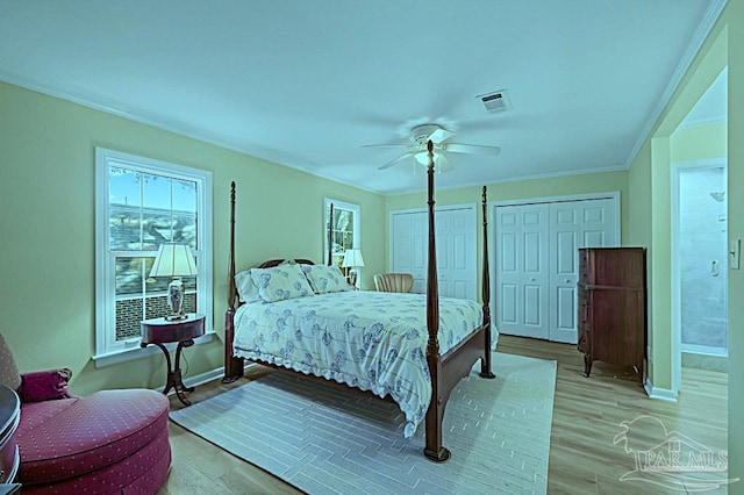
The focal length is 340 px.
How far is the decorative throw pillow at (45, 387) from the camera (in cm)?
204.5
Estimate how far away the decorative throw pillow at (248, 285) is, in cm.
358.6
